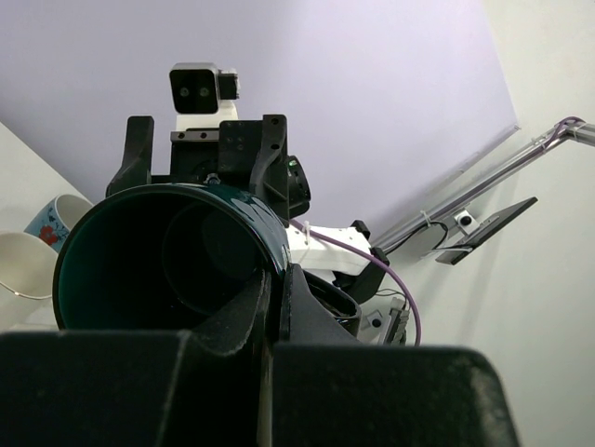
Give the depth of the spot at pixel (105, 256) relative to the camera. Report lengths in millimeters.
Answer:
149 mm
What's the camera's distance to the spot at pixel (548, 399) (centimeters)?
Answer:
151.1 cm
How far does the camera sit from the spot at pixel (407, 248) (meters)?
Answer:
1.038 m
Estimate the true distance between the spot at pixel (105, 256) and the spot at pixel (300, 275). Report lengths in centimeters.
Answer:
8.4 cm
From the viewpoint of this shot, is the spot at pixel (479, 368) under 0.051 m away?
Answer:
yep
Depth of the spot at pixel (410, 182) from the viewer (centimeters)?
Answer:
88.3 cm
